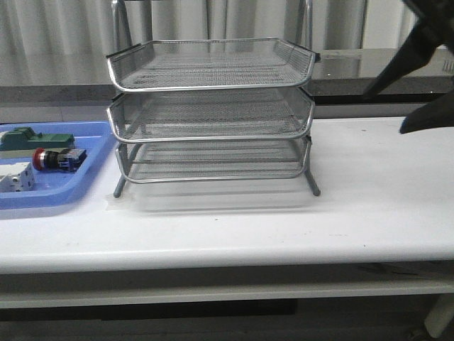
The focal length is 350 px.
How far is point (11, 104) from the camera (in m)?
0.802
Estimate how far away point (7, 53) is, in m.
1.384
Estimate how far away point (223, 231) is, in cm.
42.6
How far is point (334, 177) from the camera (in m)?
0.550
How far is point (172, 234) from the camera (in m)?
0.418
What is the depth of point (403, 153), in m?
0.635
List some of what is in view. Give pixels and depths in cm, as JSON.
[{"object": "blue plastic tray", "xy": [53, 189], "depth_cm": 53.7}, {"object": "white circuit breaker", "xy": [19, 177], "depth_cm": 49.2}, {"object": "green terminal block module", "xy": [22, 143], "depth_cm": 62.5}]
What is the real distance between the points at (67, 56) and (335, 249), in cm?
136.6
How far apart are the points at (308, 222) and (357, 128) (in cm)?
41.3
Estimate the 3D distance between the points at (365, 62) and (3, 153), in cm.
127.5
